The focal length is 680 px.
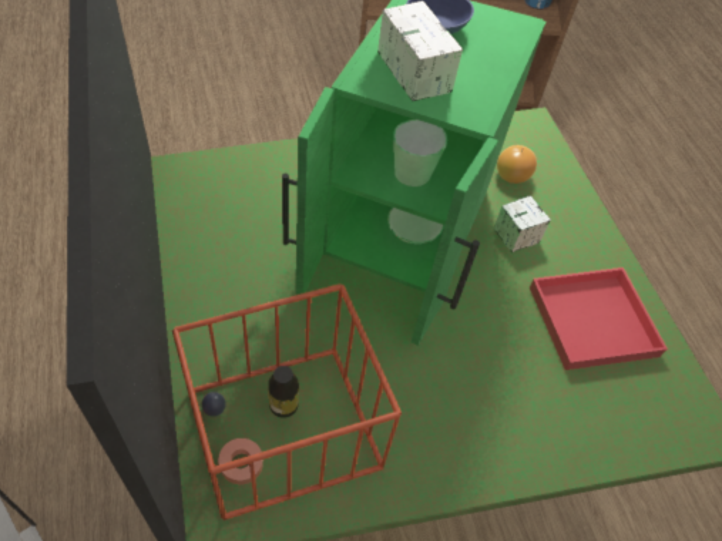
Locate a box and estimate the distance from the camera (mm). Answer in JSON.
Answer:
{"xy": [419, 50], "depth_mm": 941}

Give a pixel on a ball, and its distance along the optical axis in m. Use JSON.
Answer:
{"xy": [214, 405], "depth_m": 1.052}

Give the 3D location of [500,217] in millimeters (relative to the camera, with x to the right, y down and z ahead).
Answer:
(265, -102, 1340)

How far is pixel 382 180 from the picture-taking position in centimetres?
115.3

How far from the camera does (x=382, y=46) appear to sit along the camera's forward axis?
102.8cm

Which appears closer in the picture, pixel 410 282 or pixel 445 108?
pixel 445 108

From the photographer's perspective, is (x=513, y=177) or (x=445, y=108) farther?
(x=513, y=177)

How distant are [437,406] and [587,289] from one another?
38.5cm

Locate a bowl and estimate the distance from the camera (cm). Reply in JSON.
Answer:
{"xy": [446, 7], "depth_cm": 111.3}

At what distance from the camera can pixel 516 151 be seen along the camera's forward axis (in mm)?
1412

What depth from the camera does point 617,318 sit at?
4.158 feet

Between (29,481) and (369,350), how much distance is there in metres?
1.37

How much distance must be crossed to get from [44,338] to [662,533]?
1.91m

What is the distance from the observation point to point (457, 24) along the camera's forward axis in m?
1.05

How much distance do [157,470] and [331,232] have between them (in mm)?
627

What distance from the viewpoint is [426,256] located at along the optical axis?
1305 mm

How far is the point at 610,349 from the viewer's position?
4.020 ft

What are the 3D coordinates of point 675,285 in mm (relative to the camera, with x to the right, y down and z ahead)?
(1069, 54, 2441)

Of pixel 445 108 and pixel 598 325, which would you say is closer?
pixel 445 108

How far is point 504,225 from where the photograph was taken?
4.381 ft
